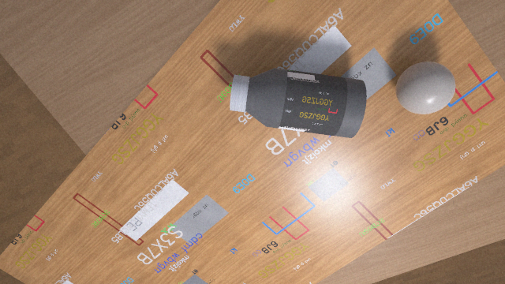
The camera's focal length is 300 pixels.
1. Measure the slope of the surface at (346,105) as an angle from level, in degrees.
Roughly 20 deg
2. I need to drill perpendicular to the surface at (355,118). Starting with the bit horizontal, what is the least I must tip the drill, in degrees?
Roughly 88 deg
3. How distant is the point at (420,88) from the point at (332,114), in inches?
Roughly 3 inches
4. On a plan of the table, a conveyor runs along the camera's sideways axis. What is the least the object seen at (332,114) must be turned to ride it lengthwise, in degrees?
Roughly 7 deg
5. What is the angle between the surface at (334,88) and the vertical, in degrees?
Roughly 42 deg
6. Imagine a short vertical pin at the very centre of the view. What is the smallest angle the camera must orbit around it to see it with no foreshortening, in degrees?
Roughly 67 deg
